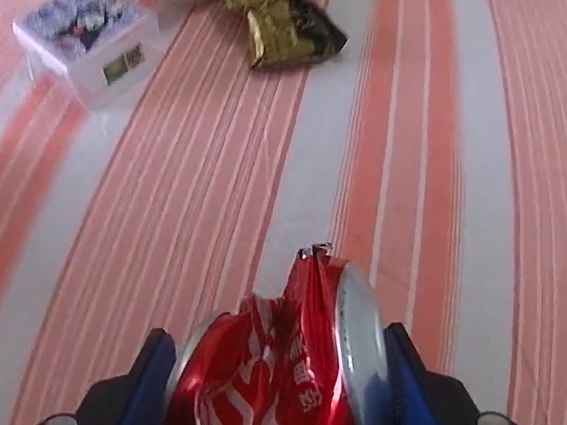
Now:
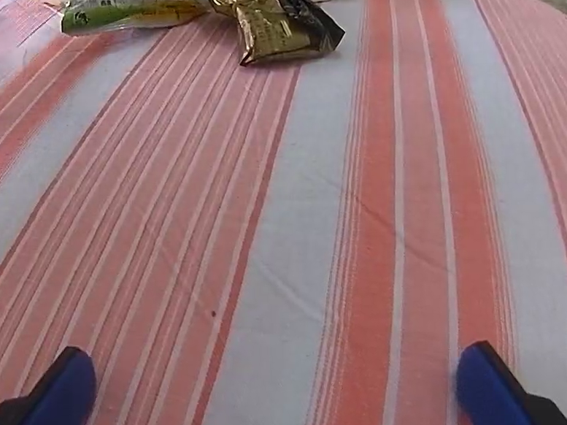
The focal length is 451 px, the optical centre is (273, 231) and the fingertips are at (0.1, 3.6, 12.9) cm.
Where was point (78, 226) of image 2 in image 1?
[121, 239]
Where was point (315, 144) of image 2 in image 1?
[315, 165]
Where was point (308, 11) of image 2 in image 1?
[314, 19]
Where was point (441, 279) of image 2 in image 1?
[402, 298]
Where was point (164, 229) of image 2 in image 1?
[190, 247]
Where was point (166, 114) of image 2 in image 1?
[188, 126]
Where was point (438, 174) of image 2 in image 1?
[416, 194]
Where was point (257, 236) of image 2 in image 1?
[263, 255]
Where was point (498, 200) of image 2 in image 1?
[464, 221]
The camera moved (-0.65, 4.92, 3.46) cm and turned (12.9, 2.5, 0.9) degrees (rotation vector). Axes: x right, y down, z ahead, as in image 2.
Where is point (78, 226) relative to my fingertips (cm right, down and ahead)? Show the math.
Match in image 1: (121, 239)
Lens distortion: large, but it mostly cancels out here
Corrected for the turn = (121, 239) rotated by (-12.9, -2.5, -0.9) degrees = (95, 346)
Parallax in y = 346 - 226 = 120 px
Pixels from centre = 346 - 231 = 115 px
Depth = (focal length × move down - pixels from centre × move ahead) / parallax = (451 × 4.92 - 115 × 3.46) / 120 = (2218.92 - 397.9) / 120 = 1821.02 / 120 = 15.2 cm
Right of the camera ≈ -7.0 cm
Down from the camera ≈ -0.2 cm
From the fingertips = (right, down, depth) - fingertips = (-7.0, -0.2, 15.2) - (0.1, 3.6, 12.9) = (-7.1, -3.8, 2.3) cm
Between the fingers? no
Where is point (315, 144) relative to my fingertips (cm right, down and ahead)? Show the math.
Match in image 1: (315, 165)
Lens distortion: small
Corrected for the turn = (315, 165) rotated by (-12.9, -2.5, -0.9) degrees = (295, 267)
Parallax in y = 267 - 144 = 123 px
Pixels from centre = 267 - 231 = 36 px
Depth = (focal length × move down - pixels from centre × move ahead) / parallax = (451 × 4.92 - 36 × 3.46) / 123 = (2218.92 - 124.56) / 123 = 2094.36 / 123 = 17.0 cm
Right of the camera = (x - centre x) × depth / focal length = (315 - 273) × 17.0 / 451 = 1.6 cm
Down from the camera = (y - centre y) × depth / focal length = (144 - 231) × 17.0 / 451 = -3.3 cm
From the fingertips = (right, down, depth) - fingertips = (1.6, -3.3, 17.0) - (0.1, 3.6, 12.9) = (1.5, -6.9, 4.1) cm
Between the fingers? no
